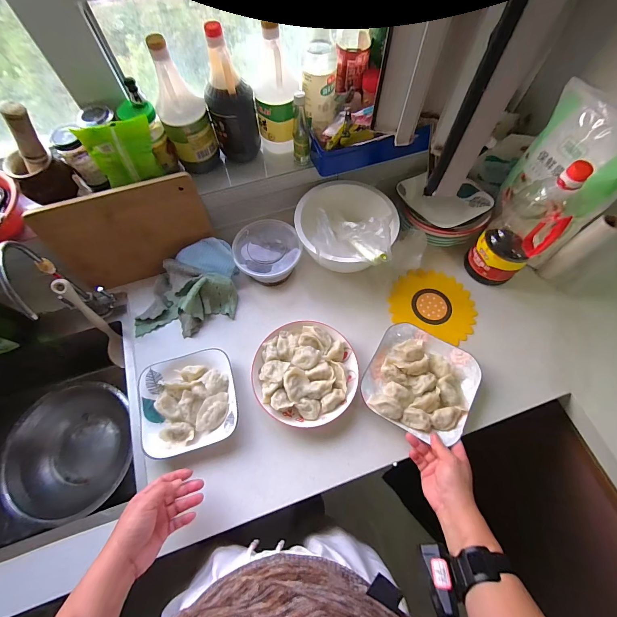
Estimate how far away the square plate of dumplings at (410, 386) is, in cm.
56.9
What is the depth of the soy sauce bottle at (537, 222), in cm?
58.2
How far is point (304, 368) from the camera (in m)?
0.56
